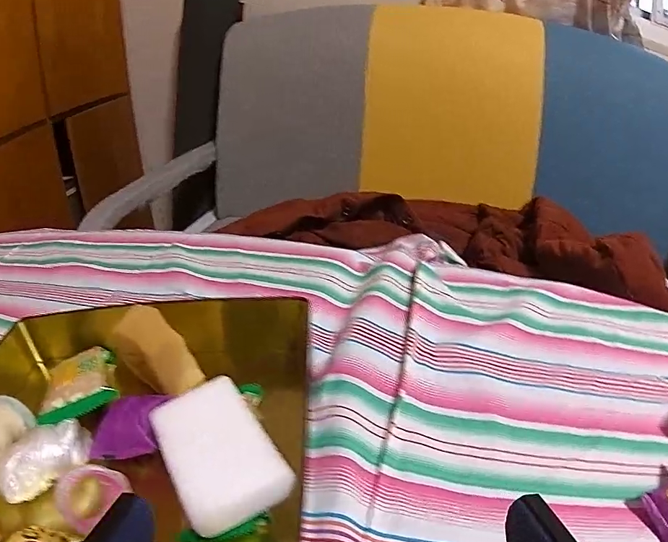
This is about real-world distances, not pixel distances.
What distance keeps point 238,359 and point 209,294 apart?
0.368ft

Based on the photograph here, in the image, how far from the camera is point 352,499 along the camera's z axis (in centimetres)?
22.1

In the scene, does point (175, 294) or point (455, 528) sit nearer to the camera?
point (455, 528)

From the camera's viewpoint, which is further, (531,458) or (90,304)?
(90,304)

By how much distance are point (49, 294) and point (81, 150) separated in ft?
2.895

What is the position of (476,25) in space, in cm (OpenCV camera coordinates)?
(29.3, -53.6, 80.9)

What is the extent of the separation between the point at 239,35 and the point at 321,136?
0.352m

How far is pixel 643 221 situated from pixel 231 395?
3.066 feet

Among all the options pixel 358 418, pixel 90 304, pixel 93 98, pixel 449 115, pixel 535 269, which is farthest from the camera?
pixel 93 98

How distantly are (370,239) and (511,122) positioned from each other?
444 mm

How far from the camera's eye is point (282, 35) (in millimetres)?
938

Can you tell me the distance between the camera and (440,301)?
396 millimetres

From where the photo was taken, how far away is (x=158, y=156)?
1.408 m

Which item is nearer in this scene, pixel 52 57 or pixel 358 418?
pixel 358 418

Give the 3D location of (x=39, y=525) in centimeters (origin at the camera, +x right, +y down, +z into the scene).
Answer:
(-18.5, 14.6, 19.7)

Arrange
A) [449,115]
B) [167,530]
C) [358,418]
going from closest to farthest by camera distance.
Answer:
[167,530] < [358,418] < [449,115]

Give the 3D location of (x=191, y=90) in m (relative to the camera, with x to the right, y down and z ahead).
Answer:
(-0.370, -0.502, 1.090)

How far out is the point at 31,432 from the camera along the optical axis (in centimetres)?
22.1

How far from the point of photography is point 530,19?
2.600 feet

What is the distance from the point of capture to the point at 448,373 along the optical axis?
1.041 feet

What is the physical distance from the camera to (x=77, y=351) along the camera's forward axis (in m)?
0.331

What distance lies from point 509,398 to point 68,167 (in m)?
1.265

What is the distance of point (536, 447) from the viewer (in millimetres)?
255
